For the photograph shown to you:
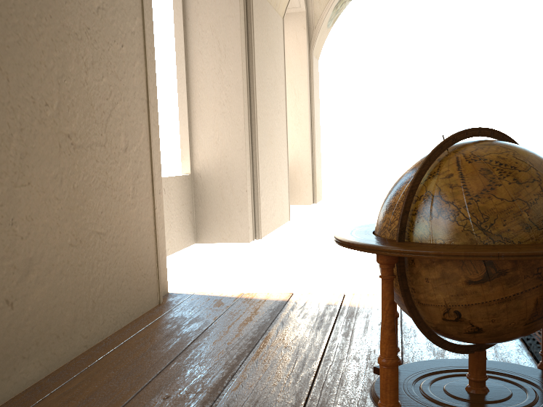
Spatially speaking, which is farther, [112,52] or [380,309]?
[380,309]

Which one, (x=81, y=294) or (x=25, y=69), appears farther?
(x=81, y=294)

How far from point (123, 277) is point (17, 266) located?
1.57 meters

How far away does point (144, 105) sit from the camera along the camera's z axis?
5886mm

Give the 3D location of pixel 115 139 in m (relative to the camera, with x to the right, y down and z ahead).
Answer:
(-1.28, -0.53, 5.24)

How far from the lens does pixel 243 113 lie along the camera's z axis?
10.2m

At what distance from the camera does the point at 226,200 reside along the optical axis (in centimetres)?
1040

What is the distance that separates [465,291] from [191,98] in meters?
8.33

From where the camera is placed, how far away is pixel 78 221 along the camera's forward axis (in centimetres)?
458

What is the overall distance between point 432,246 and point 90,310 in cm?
301

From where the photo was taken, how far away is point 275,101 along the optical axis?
40.7 feet

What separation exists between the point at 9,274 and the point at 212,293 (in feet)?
9.73

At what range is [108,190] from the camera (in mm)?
5086

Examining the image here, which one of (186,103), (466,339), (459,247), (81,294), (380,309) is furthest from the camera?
(186,103)

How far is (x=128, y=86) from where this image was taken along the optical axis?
554cm

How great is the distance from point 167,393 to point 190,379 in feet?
0.87

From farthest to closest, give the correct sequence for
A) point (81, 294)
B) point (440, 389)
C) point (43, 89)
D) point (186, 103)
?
point (186, 103) → point (81, 294) → point (43, 89) → point (440, 389)

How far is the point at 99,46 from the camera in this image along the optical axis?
16.4 ft

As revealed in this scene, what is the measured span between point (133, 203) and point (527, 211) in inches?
147

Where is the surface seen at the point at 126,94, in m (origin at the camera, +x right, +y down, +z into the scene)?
(-1.24, -0.93, 5.49)

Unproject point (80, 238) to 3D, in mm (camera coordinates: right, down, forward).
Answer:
(-1383, 249, 4595)

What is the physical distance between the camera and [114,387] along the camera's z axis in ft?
12.6

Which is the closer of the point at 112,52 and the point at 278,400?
the point at 278,400
